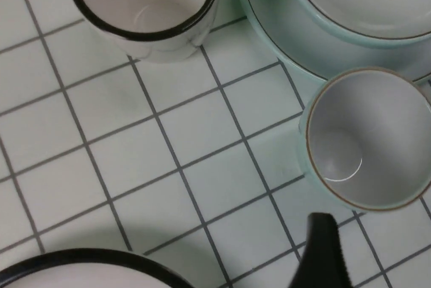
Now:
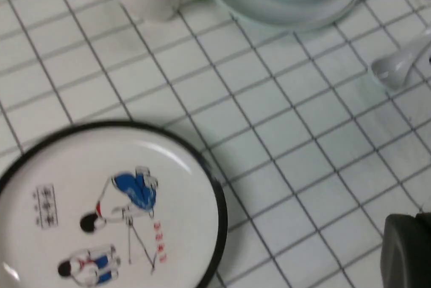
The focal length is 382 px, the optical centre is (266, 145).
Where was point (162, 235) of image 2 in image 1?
out of view
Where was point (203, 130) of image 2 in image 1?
[224, 251]
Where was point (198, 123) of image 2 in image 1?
[216, 238]
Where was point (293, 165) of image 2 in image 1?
out of view
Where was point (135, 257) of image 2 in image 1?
out of view
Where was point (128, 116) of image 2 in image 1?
[117, 225]
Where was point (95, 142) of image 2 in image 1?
[65, 274]
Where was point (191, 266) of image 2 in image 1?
out of view
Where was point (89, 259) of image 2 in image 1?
out of view
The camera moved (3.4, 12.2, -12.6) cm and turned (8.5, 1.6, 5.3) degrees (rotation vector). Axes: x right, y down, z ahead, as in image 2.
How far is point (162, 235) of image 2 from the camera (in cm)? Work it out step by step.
Same point in image 1: out of view, so can't triangulate
Depth ≈ 32.2 cm
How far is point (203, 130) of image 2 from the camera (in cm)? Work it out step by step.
Same point in image 1: (224, 251)
Lens distortion: small
Without the rotation = (224, 251) rotated by (-8.5, -1.6, -5.3) degrees = (224, 320)
Shift in y = 320 − 130 = 190 px
Pixels from centre = 320 − 145 = 175 px
Depth = (focal length × move down − pixels from centre × move ahead) / shift = (382 × 12.2 − 175 × (-12.6)) / 190 = (4660.4 − (-2205)) / 190 = 6865.4 / 190 = 36.1 cm
